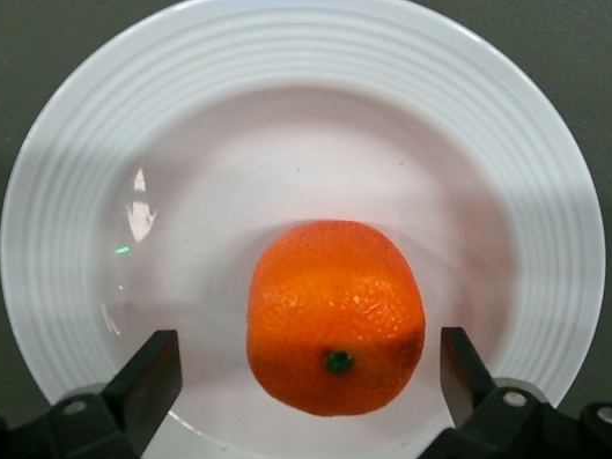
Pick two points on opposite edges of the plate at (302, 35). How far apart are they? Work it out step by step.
True size: about 21.1 cm
Opposite edges: (1, 221), (602, 221)
Size in pixels = 602 - 1 = 601 px
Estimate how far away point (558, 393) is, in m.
0.176
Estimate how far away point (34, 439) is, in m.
0.100
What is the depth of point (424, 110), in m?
0.152
